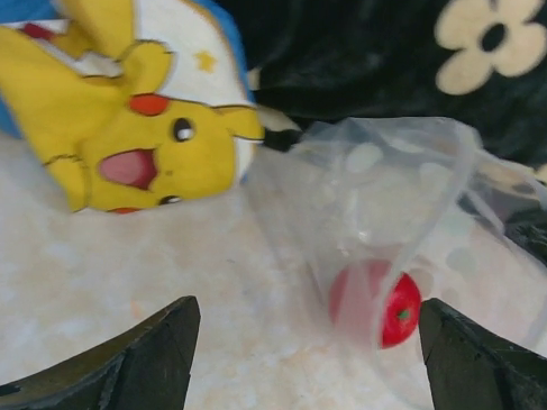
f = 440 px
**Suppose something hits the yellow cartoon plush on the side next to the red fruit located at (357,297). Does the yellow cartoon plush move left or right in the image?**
left

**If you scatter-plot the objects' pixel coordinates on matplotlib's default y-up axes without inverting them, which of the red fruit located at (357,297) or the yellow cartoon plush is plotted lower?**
the yellow cartoon plush

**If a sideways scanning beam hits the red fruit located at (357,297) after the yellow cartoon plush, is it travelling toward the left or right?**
right

